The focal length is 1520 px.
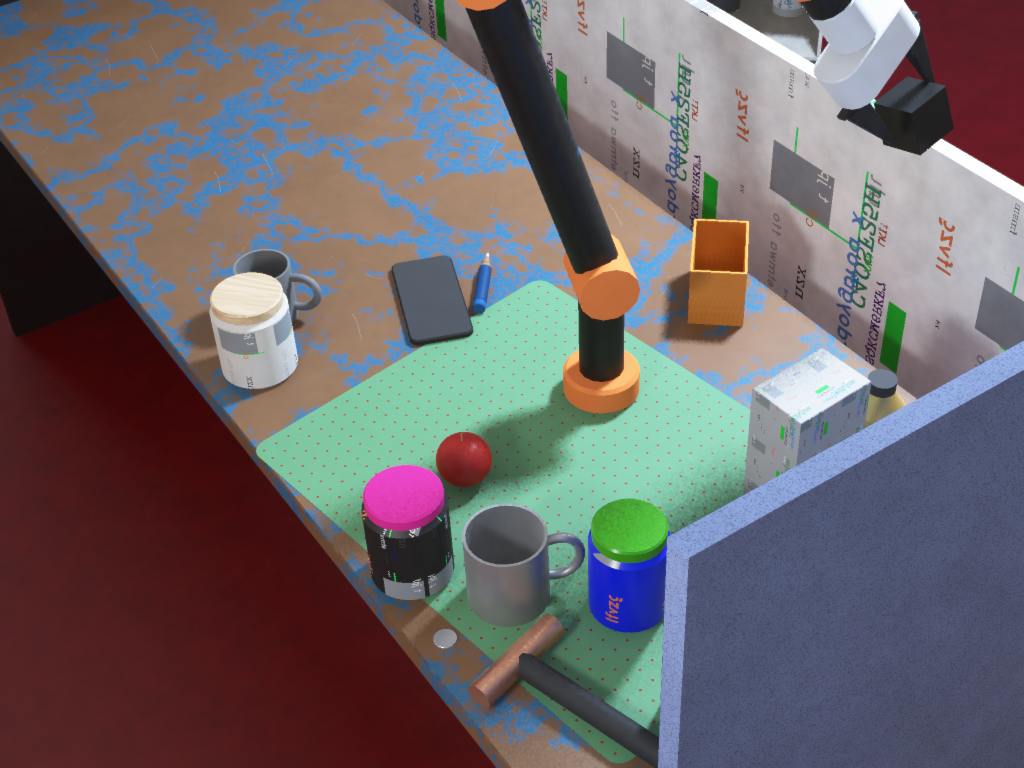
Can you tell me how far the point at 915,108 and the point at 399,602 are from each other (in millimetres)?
725

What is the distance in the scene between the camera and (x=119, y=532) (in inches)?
98.05

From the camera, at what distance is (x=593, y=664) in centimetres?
145.0

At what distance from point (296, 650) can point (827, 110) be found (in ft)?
3.69

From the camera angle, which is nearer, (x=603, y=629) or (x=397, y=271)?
(x=603, y=629)

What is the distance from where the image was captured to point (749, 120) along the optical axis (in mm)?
1938

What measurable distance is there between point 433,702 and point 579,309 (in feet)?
2.63

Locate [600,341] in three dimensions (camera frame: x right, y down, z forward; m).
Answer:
(0.097, -0.047, 1.661)

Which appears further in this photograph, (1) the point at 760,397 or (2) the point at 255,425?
(2) the point at 255,425

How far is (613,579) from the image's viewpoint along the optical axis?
4.670ft

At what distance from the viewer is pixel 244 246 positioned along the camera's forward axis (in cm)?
198.1

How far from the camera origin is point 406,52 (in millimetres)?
2344

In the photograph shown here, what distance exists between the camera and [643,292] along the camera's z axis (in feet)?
6.15

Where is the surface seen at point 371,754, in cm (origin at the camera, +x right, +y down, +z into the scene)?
(-19.9, 52.5, 214.7)

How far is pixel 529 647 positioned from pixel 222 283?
0.59 m

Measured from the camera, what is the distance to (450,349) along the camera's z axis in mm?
1807

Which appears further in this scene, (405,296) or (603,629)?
(405,296)

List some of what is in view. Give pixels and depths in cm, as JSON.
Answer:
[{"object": "jar", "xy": [408, 532], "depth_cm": 145.2}, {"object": "coin", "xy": [445, 638], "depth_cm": 147.9}]
